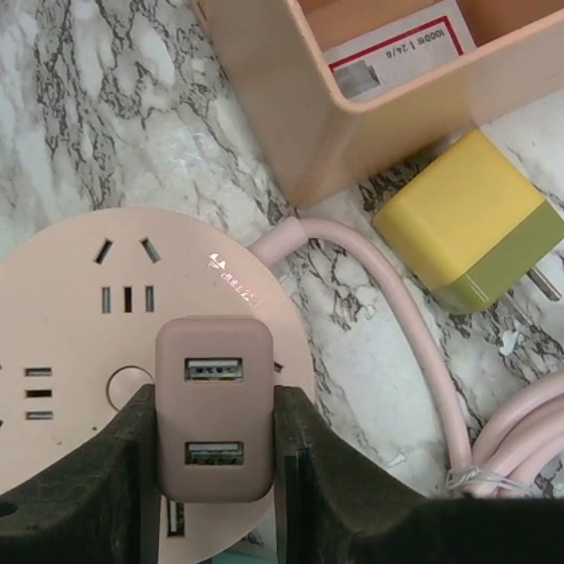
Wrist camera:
how long the pink USB plug at column 213, row 401 is? Reply in plain English.
Answer:
At full length, the pink USB plug at column 213, row 401 measures close to 3.9 centimeters.
I need the width of the pink USB plug at column 213, row 401. Reply in plain English.
Answer:
Measured across, the pink USB plug at column 213, row 401 comes to 2.5 centimeters.
From this vantage point, how far off is the yellow plug at column 473, row 221? Reply in plain English.
Answer:
The camera is separated from the yellow plug at column 473, row 221 by 17.5 centimeters.
quick check: the round pink socket hub or the pink USB plug at column 213, row 401 closer to cam? Reply in plain English.
Answer:
Of the two, the round pink socket hub and the pink USB plug at column 213, row 401, the one nearest the camera is the pink USB plug.
